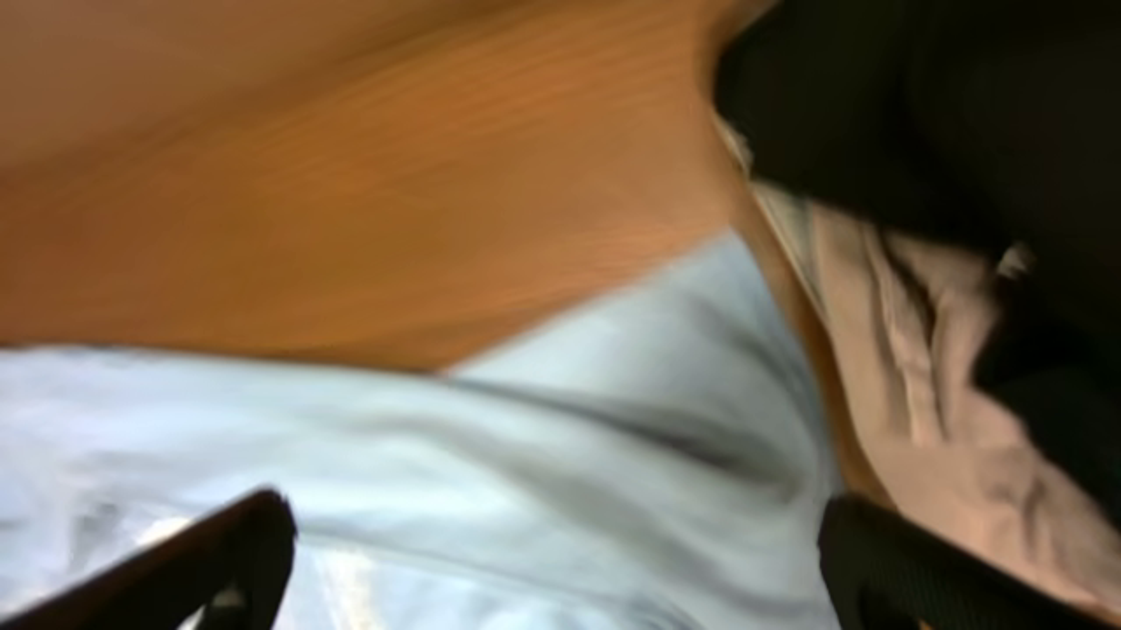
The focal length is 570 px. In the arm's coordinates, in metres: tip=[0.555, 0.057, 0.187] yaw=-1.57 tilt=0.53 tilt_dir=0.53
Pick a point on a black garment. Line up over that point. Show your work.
Black garment: at (923, 111)
Spot straight below the gripper: (670, 393)
Error right in the picture ≈ 0.072 m
Error up in the picture ≈ 0.083 m
Picture right, in the arm's axes = (cos(yaw), sin(yaw)) = (cos(-1.57), sin(-1.57)) = (0.001, -1.000)
Picture up, in the arm's axes = (-sin(yaw), cos(yaw)) = (1.000, 0.001)
Move = error right · picture right + error up · picture up = 0.072 · (0.001, -1.000) + 0.083 · (1.000, 0.001) = (0.083, -0.072) m
New position = tip + move = (0.555, 0.057) + (0.083, -0.072) = (0.638, -0.015) m
Length of the move = √(0.083² + (-0.072)²) = 0.110 m
Lined up to begin with (within 0.02 m)? 0.110 ≥ 0.02, so no
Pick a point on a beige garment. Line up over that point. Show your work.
Beige garment: at (971, 482)
Spot straight below the gripper: (670, 393)
Error right in the picture ≈ 0.110 m
Error up in the picture ≈ -0.022 m
Picture right, in the arm's axes = (cos(yaw), sin(yaw)) = (cos(-1.57), sin(-1.57)) = (0.001, -1.000)
Picture up, in the arm's axes = (-sin(yaw), cos(yaw)) = (1.000, 0.001)
Move = error right · picture right + error up · picture up = 0.110 · (0.001, -1.000) + (-0.022) · (1.000, 0.001) = (-0.022, -0.110) m
New position = tip + move = (0.555, 0.057) + (-0.022, -0.110) = (0.533, -0.053) m
Length of the move = √((-0.022)² + (-0.110)²) = 0.112 m
Lined up to begin with (within 0.02 m)? 0.112 ≥ 0.02, so no
